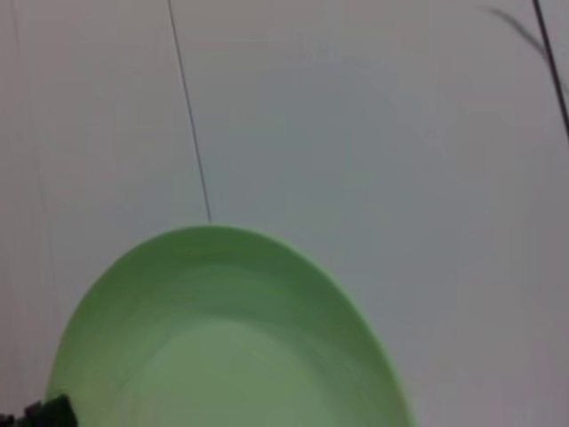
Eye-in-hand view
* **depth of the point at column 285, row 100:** 51.1 centimeters
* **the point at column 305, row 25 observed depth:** 48.8 centimeters
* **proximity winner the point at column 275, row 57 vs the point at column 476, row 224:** the point at column 476, row 224
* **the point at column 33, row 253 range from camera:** 75.8 centimeters
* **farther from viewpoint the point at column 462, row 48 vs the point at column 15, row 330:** the point at column 15, row 330
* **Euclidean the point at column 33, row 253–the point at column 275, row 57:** 47.0 centimeters
